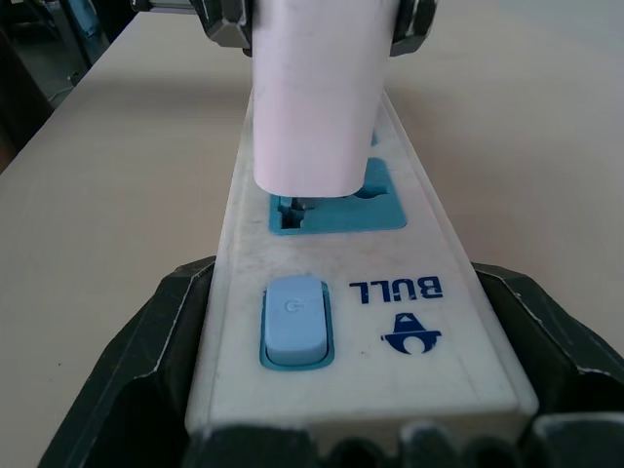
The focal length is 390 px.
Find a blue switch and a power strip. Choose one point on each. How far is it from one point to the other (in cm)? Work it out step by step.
Blue switch: at (295, 324), depth ~ 6.9 cm
Power strip: at (402, 283), depth ~ 7.7 cm
Gap across the image ~ 2.2 cm
Depth gap = 7.7 - 6.9 = 0.8 cm
Total distance = sqrt(gap across the image**2 + depth gap**2) = sqrt(2.2**2 + 0.8**2) = 2.3 cm
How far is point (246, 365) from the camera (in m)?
0.065
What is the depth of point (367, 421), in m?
0.060
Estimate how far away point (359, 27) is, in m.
0.068
